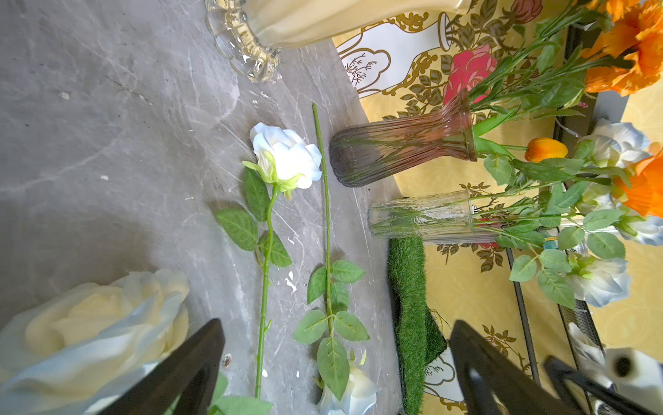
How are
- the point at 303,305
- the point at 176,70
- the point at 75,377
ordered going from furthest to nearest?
1. the point at 303,305
2. the point at 176,70
3. the point at 75,377

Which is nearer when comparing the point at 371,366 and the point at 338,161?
the point at 338,161

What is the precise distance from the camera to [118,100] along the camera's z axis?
167mm

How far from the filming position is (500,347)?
66.2cm

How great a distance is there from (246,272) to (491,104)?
1.225ft

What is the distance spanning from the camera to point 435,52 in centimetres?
48.5

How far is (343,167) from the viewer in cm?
40.3

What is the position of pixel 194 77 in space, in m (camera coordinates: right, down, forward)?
(-0.131, -0.109, 0.218)

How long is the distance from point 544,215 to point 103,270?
1.938 feet

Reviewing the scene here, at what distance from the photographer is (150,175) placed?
0.178 metres

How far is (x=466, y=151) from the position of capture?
31.0cm

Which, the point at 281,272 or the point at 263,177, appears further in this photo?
the point at 281,272

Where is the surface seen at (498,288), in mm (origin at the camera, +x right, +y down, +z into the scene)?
(527, 263, 741)

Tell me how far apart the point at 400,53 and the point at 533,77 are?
0.271 meters

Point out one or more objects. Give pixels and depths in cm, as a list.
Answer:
- cream rose [89, 323]: 11.0 cm

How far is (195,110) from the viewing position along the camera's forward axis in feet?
0.704

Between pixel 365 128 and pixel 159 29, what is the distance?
27.8 centimetres

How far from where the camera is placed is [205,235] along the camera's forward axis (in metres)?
0.207
